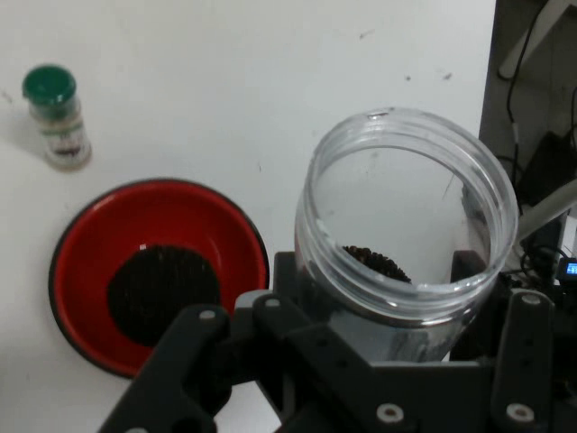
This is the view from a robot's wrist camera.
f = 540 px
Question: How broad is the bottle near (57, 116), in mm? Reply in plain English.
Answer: For the bottle near (57, 116), the width is 33 mm.

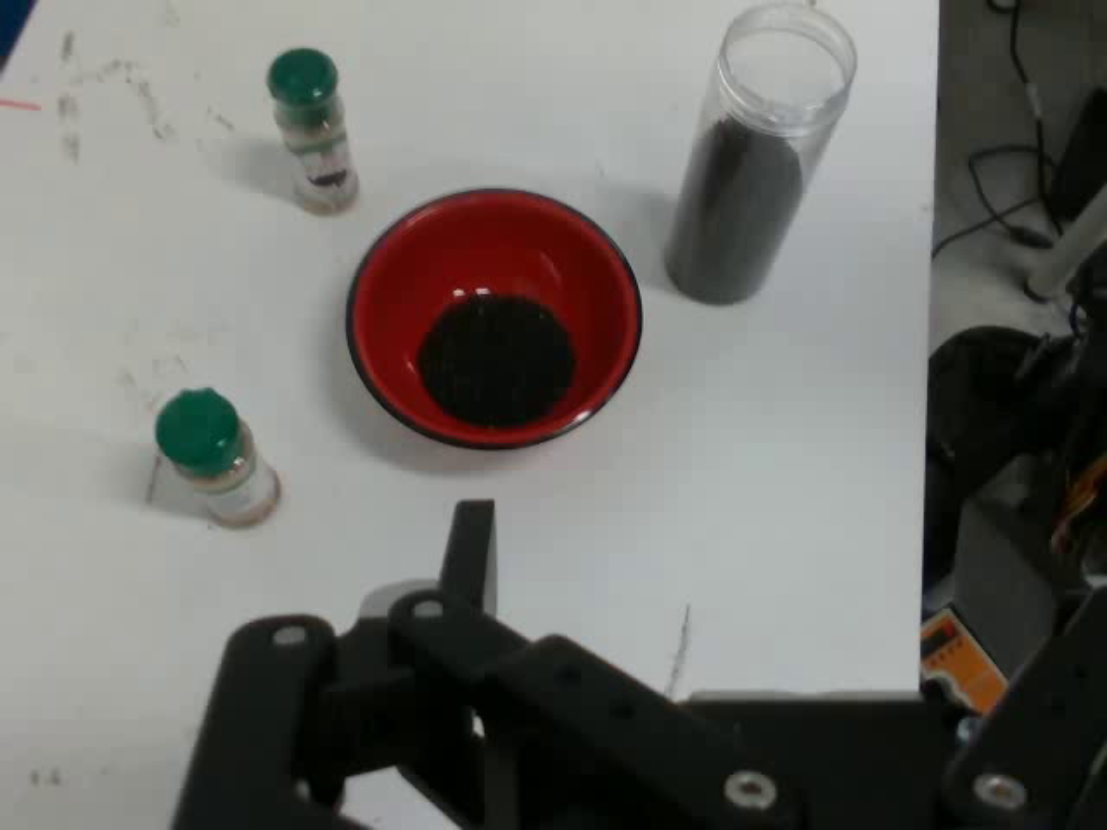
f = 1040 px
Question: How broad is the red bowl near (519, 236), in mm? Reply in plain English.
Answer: For the red bowl near (519, 236), the width is 154 mm.

